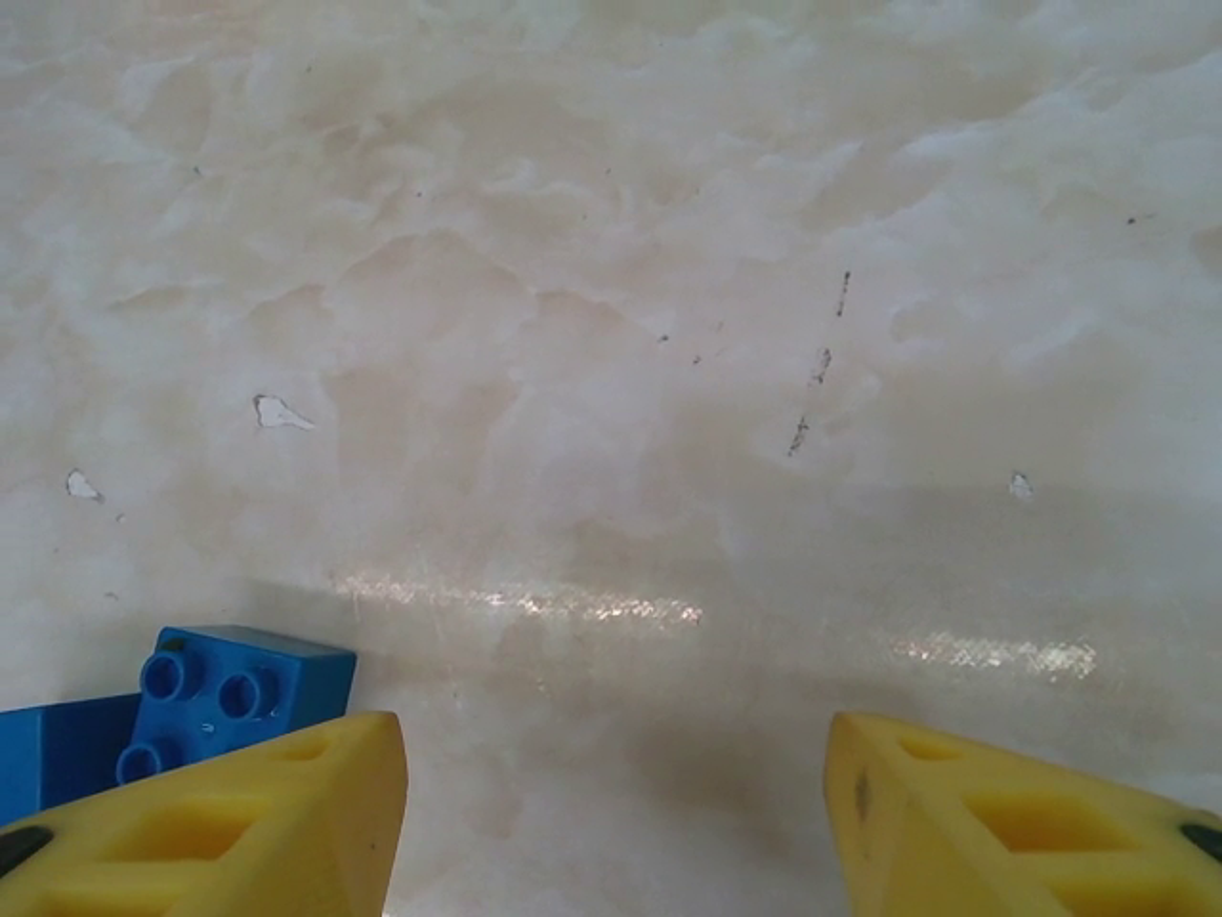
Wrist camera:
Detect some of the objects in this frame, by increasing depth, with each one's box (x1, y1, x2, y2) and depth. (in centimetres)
blue toy building block: [0, 693, 139, 825], 13.0 cm
blue toy building block: [115, 627, 357, 785], 13.7 cm

